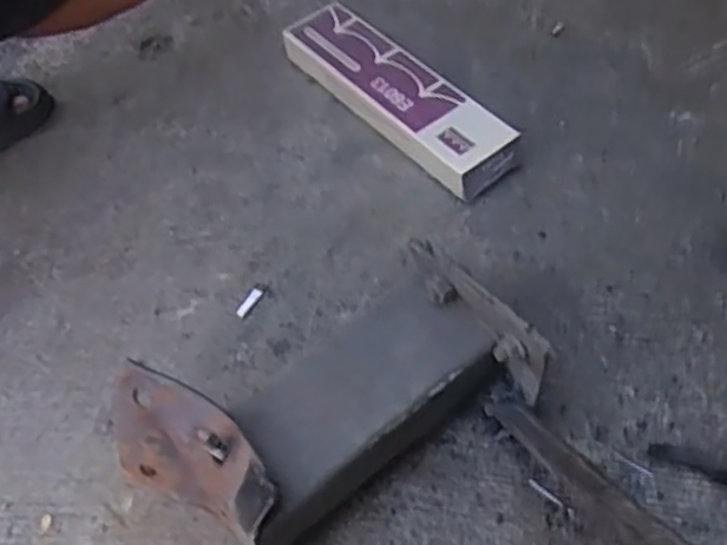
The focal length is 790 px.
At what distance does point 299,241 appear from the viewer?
793 mm

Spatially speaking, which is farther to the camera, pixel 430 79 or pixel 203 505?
pixel 430 79

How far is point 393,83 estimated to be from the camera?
0.843 meters

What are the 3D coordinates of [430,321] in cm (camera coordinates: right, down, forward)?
(5.4, 3.9, 63.4)

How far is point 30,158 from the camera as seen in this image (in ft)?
3.199

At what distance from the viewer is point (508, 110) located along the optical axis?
866mm

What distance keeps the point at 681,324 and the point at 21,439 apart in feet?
1.976

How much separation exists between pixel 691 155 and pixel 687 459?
1.097 feet

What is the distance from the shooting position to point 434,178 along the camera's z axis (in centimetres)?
79.7

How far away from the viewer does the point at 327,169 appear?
0.841m

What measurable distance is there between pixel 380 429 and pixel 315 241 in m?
0.260

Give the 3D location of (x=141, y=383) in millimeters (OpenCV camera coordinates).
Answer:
(-164, 83, 599)

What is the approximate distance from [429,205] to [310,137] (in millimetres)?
164

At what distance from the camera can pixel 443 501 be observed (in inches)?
24.73

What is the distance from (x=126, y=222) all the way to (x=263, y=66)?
249 mm

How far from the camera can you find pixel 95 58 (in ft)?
3.485

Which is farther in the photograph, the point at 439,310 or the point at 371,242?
the point at 371,242

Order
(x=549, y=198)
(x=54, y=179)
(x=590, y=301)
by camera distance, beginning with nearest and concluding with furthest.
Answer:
(x=590, y=301) → (x=549, y=198) → (x=54, y=179)

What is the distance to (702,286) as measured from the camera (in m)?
0.712

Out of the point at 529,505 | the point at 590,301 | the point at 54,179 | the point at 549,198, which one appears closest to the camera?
the point at 529,505

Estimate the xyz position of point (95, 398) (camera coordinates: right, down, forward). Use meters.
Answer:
(-0.244, 0.115, 0.740)

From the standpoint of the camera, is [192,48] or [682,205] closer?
[682,205]

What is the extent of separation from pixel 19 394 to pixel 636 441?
560mm
